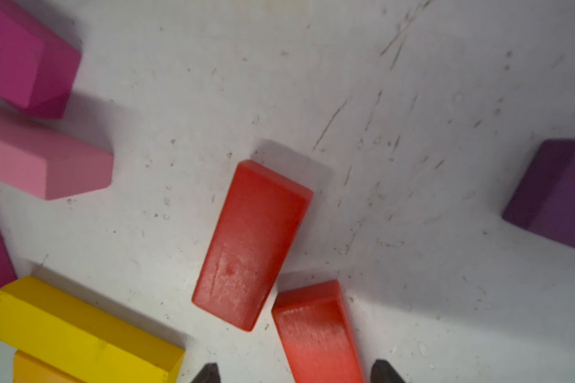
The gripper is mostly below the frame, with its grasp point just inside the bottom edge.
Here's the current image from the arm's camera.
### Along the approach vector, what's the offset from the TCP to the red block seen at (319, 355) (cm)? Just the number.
1.5

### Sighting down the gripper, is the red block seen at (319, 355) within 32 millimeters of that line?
Yes.

